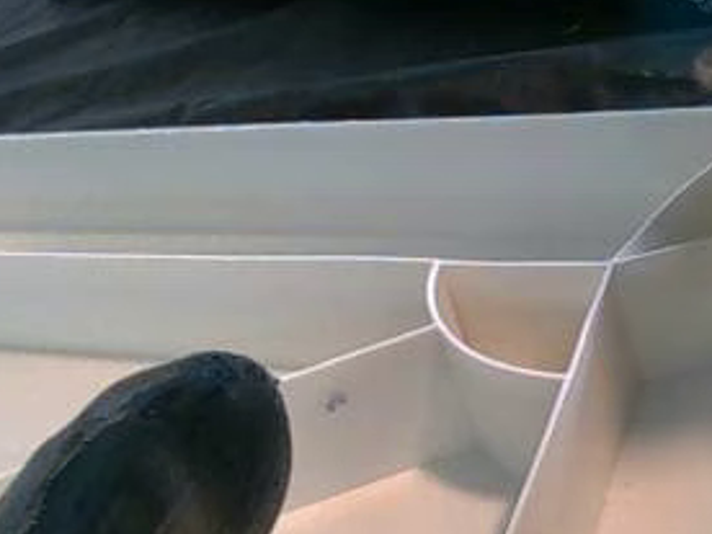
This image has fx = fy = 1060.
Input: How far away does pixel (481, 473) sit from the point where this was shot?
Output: 19.5 cm
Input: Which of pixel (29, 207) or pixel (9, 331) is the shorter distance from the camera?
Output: pixel (9, 331)
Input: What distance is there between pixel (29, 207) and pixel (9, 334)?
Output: 5.9 cm
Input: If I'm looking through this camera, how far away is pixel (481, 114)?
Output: 29.6 cm
